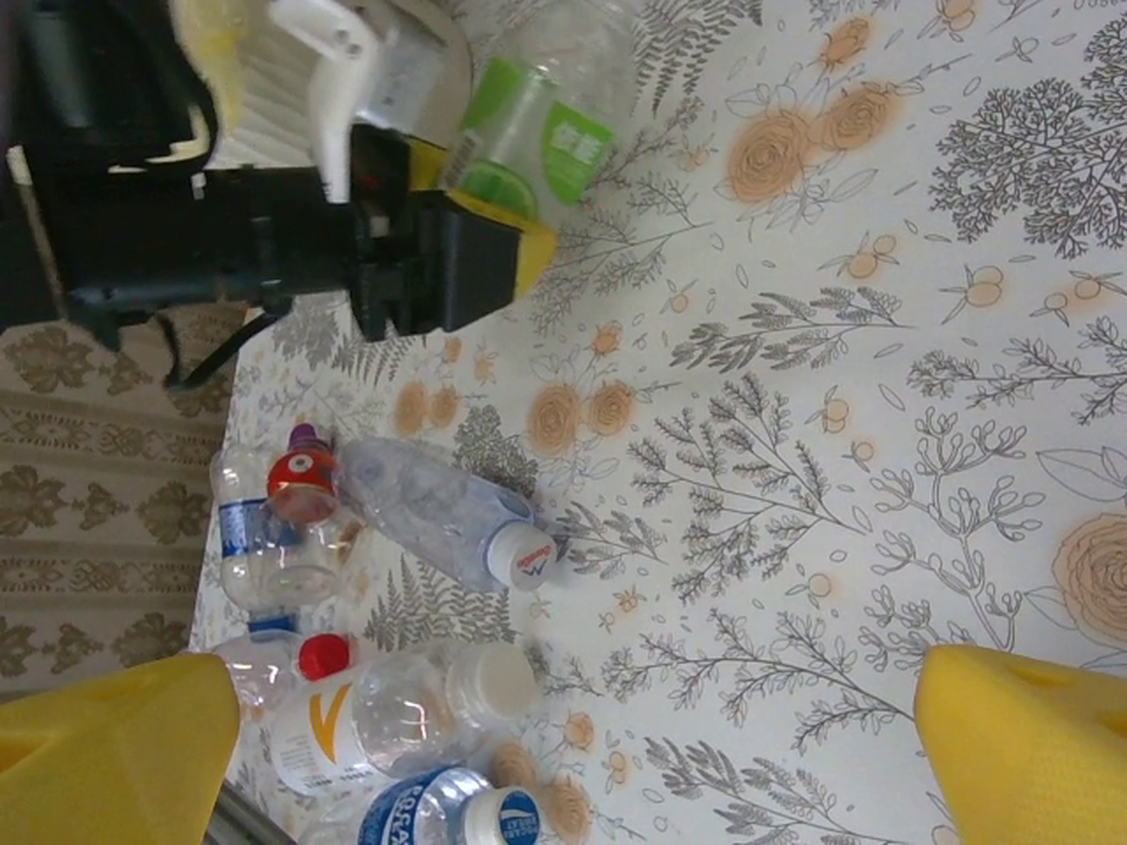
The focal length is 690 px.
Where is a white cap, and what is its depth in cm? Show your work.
Position in the image: (522, 553)
Endpoints: (493, 537), (549, 574)
Size in the image = √((549 - 493)² + (574 - 537)²) = 67 px
True size ≈ 3.4 cm
Distance from the camera = focal length · true size / size in the image = 690 · 3.4 / 67 = 35.0 cm
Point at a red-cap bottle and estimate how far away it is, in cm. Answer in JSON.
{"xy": [326, 652], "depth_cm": 47.5}
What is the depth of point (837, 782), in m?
0.250
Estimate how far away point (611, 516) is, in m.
0.346
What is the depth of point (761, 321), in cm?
30.7
